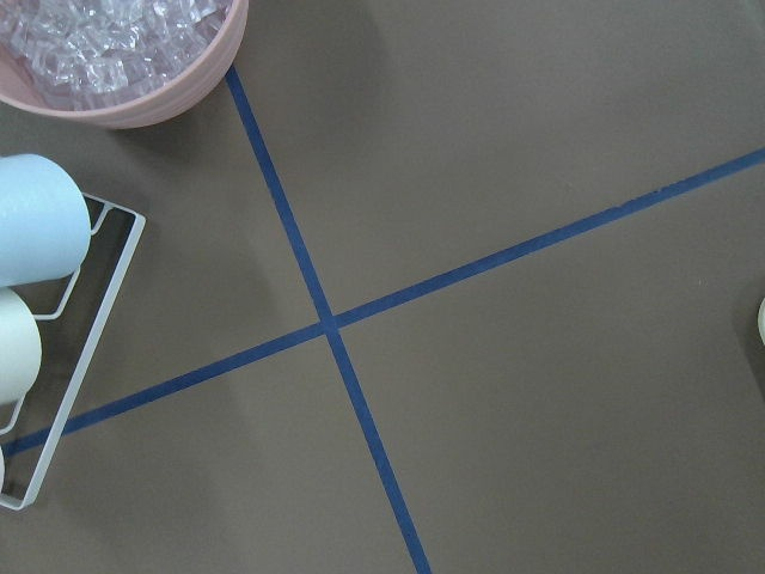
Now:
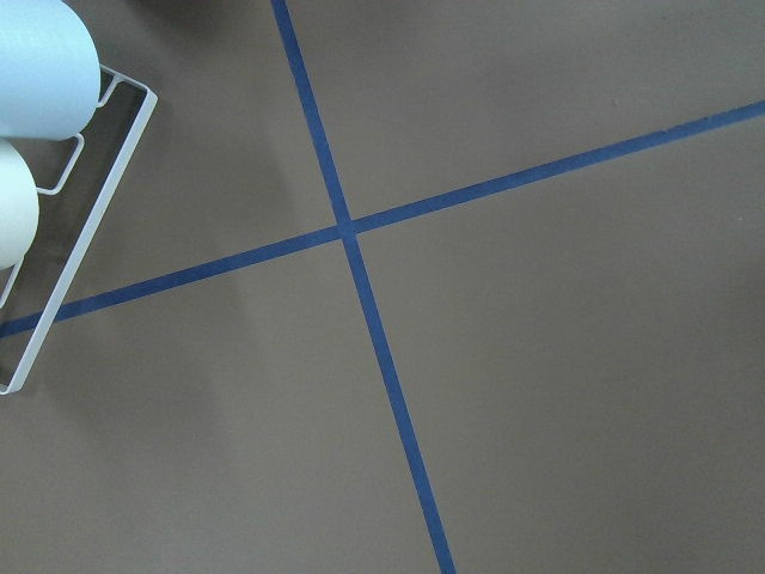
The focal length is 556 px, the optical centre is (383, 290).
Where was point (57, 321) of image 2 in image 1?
[65, 434]
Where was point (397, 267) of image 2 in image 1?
[379, 356]
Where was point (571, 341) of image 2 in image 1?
[551, 413]
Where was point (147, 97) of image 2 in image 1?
[136, 220]
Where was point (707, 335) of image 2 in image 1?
[680, 396]
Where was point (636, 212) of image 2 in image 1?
[600, 284]
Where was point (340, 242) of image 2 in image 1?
[324, 337]
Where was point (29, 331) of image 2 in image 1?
[39, 446]
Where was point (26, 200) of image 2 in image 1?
[27, 339]
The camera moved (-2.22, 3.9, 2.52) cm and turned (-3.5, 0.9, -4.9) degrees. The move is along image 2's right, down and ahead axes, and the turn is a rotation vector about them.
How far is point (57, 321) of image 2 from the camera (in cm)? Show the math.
In image 1: (65, 434)
Lens distortion: small
Corrected for the turn = (65, 434) rotated by (3.5, -0.9, 4.9) degrees = (48, 372)
Shift in y = 372 − 321 = 51 px
Pixels from centre = 372 − 290 = 82 px
Depth = (focal length × move down − pixels from centre × move ahead) / shift = (556 × 3.9 − 82 × 2.52) / 51 = (2168.4 − 206.64) / 51 = 1961.76 / 51 = 38.5 cm
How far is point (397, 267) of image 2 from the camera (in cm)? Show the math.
In image 1: (379, 356)
Lens distortion: small
Corrected for the turn = (379, 356) rotated by (3.5, -0.9, 4.9) degrees = (366, 321)
Shift in y = 321 − 267 = 54 px
Pixels from centre = 321 − 290 = 31 px
Depth = (focal length × move down − pixels from centre × move ahead) / shift = (556 × 3.9 − 31 × 2.52) / 54 = (2168.4 − 78.12) / 54 = 2090.28 / 54 = 38.7 cm
